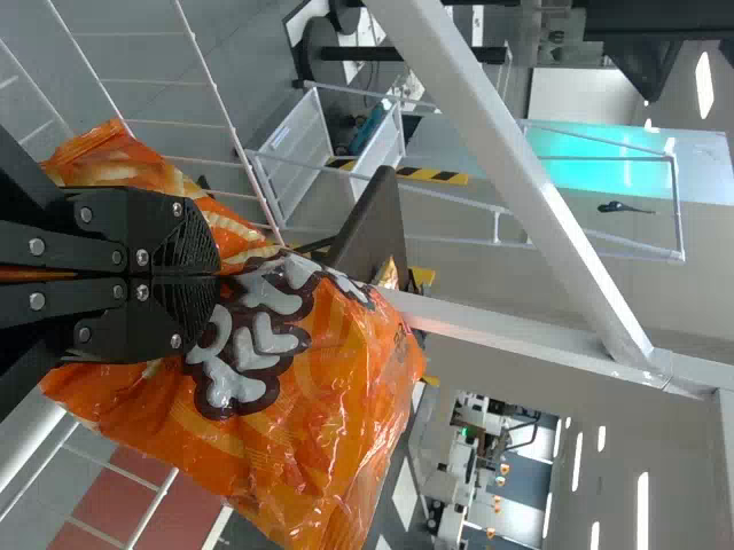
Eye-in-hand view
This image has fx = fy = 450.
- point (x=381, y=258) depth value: 4 feet
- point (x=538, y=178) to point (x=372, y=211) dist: 3 feet
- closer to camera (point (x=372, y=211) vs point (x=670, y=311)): point (x=372, y=211)
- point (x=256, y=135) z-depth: 6 feet
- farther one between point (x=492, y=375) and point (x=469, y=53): point (x=492, y=375)
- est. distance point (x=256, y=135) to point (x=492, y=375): 5 feet
